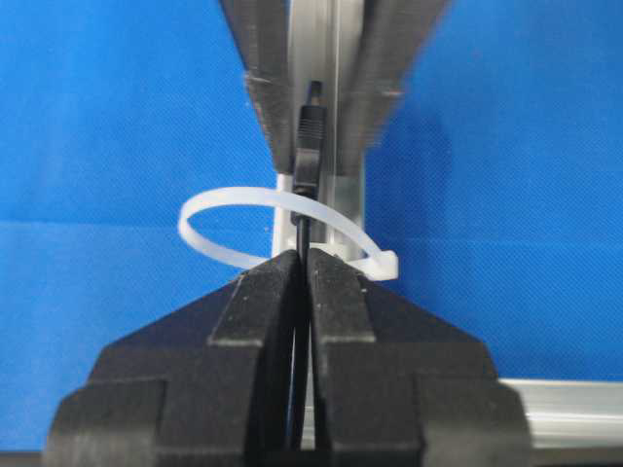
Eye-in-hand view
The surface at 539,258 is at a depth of 23.5 cm.
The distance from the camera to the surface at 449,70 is 27.4 cm.
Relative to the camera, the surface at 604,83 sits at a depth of 27.0 cm.
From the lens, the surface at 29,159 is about 25.5 cm away.
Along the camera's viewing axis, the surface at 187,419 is 6.7 cm out.
